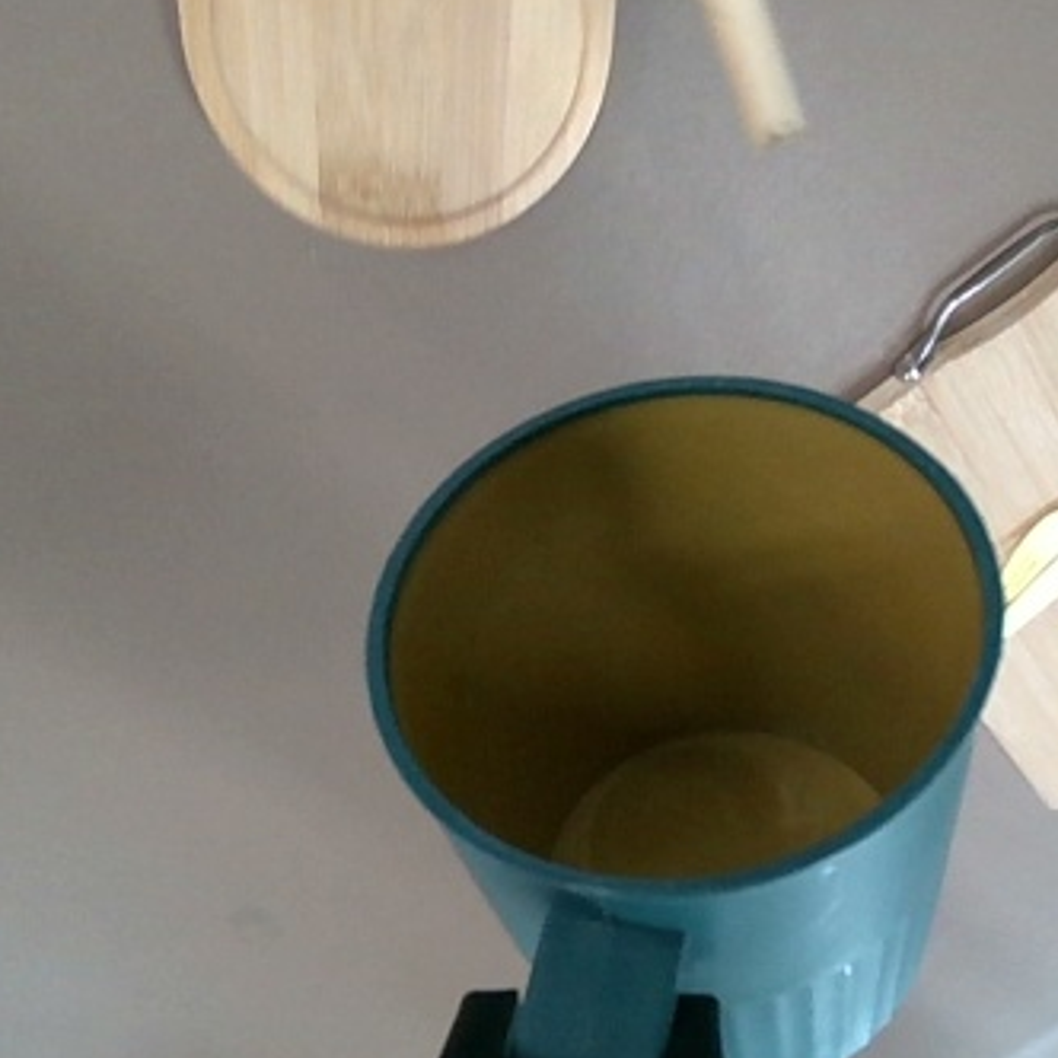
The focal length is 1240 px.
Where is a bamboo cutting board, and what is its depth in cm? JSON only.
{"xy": [393, 27], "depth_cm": 39.3}
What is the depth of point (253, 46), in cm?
38.5
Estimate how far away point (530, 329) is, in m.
0.482
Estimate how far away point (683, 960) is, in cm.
15.7
